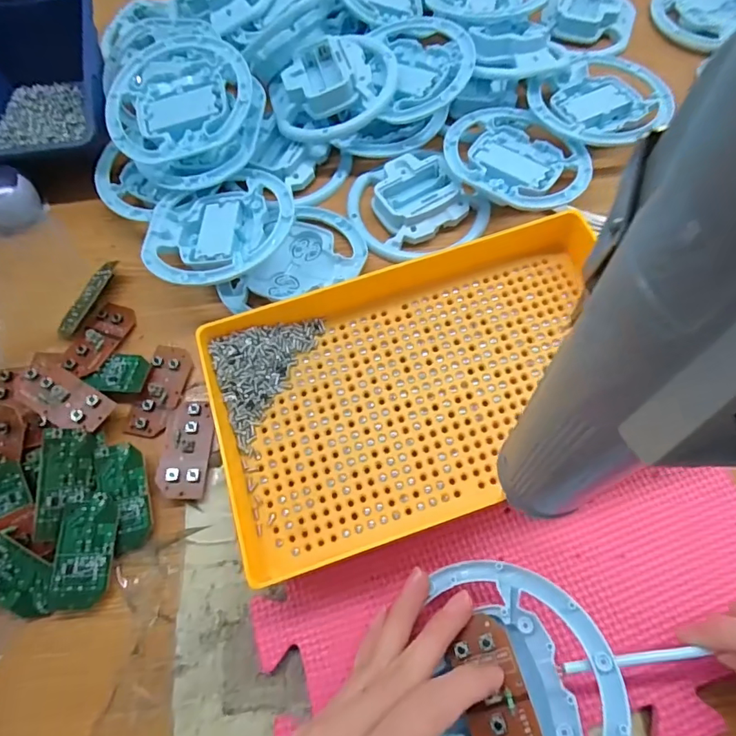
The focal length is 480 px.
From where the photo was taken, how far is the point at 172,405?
1.000ft

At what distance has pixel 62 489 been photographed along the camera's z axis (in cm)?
27.1

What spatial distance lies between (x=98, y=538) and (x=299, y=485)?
116 millimetres

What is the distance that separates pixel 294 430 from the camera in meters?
0.279

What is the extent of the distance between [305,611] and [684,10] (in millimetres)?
570

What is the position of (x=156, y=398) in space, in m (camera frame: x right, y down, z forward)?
(-0.134, 0.019, 0.304)

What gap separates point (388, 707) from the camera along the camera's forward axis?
0.632 ft

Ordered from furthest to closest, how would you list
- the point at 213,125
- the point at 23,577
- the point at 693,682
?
the point at 213,125, the point at 23,577, the point at 693,682

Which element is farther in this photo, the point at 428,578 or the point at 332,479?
the point at 332,479

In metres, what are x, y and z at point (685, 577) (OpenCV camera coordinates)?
(0.164, 0.108, 0.248)

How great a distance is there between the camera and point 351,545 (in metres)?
0.252

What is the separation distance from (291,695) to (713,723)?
199 millimetres

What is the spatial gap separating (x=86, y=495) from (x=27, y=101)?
35.7 cm

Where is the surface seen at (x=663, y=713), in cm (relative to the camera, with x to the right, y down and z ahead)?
(13.9, 16.3, 22.6)

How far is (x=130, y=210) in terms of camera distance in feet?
1.137

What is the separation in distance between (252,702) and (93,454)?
0.163 meters

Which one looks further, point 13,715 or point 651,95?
point 651,95

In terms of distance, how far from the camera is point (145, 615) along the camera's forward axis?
0.260m

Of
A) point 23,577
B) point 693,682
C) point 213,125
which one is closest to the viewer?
point 693,682

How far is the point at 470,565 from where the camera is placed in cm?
23.8

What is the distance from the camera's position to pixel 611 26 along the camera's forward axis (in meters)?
0.417

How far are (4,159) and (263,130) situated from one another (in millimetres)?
189
